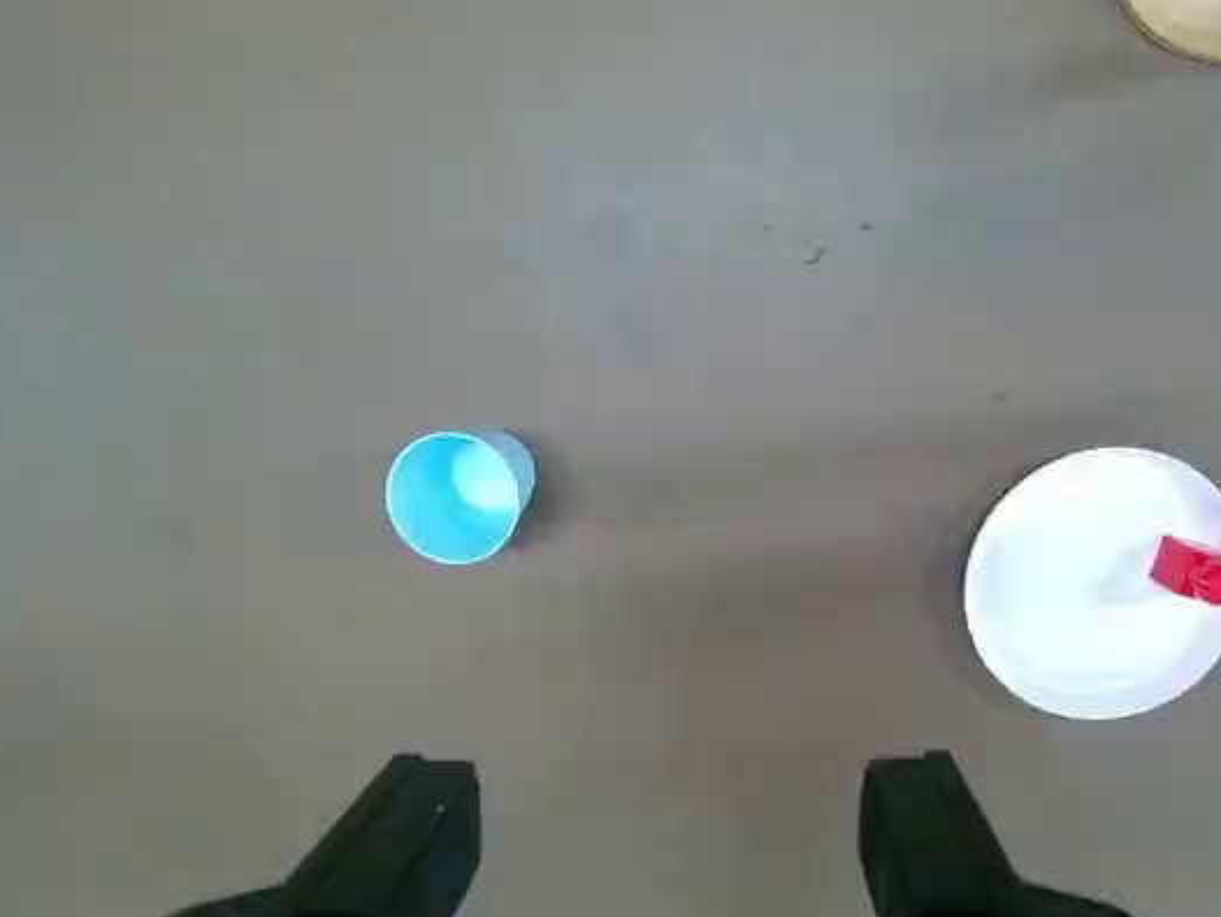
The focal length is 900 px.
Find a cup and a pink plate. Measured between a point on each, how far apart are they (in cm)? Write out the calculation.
Cup: at (460, 495), depth ≈ 56.5 cm
Pink plate: at (1078, 595), depth ≈ 58.4 cm
Difference across the image ≈ 40.2 cm
Depth difference = 58.4 - 56.5 = 1.9 cm
Straight-line distance = √(difference across the image² + depth difference²) = √(40.2² + 1.9²) = 40.2 cm
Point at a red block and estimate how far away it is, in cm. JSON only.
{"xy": [1194, 574], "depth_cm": 56.9}
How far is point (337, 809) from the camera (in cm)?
63.7
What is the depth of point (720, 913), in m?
0.650
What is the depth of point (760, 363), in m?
0.568
